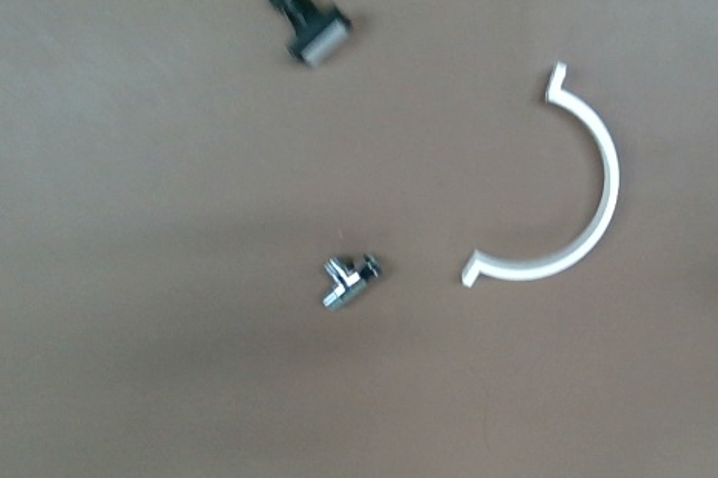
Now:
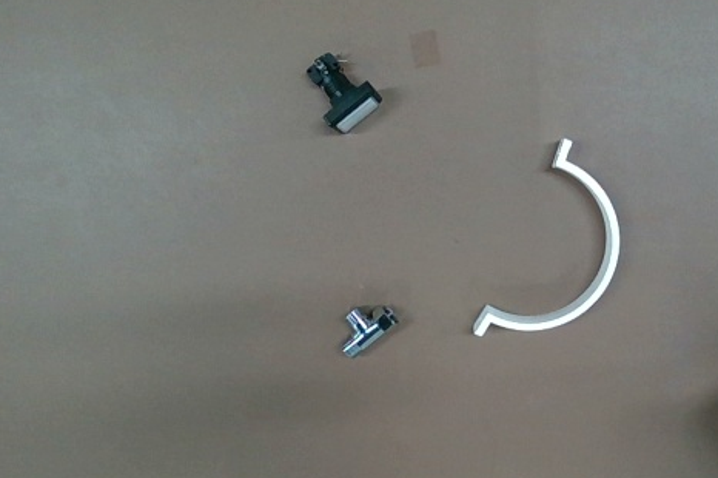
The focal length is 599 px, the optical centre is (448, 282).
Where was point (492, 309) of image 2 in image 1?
[481, 255]
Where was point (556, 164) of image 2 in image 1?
[550, 94]
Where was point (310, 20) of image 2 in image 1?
out of view
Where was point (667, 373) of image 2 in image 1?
[669, 320]
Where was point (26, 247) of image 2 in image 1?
out of view
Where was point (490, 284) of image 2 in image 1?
[479, 229]
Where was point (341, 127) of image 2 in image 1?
[309, 59]
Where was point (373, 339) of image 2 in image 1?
[355, 292]
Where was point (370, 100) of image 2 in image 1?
[340, 29]
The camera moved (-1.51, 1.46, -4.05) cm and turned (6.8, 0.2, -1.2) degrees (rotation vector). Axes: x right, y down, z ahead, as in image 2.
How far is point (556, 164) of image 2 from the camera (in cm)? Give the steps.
Match in image 1: (550, 94)
Lens distortion: small
Corrected for the turn = (550, 94) rotated by (-6.8, -0.2, 1.2) degrees = (548, 172)
Shift in x = 548 - 556 = -8 px, too small to triangulate
Estimated depth: about 53.4 cm
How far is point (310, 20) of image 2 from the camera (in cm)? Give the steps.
Match in image 1: out of view, so can't triangulate
Estimated depth: about 53.2 cm
